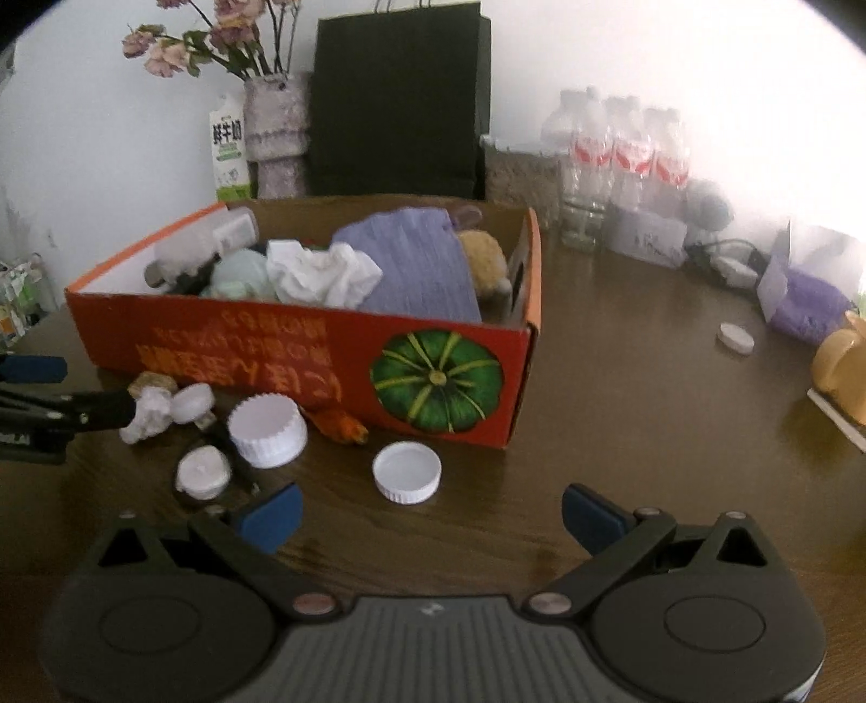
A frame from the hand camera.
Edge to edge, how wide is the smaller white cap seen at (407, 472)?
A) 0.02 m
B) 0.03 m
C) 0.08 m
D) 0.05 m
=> B) 0.03 m
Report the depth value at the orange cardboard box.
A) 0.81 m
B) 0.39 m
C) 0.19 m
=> C) 0.19 m
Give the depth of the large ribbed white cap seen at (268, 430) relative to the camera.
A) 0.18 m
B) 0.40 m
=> A) 0.18 m
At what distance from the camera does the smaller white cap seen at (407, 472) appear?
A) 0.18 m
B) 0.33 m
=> A) 0.18 m
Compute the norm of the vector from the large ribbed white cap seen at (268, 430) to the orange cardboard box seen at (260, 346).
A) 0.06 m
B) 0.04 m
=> B) 0.04 m
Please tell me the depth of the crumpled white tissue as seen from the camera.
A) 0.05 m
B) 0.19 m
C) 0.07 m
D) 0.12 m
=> B) 0.19 m
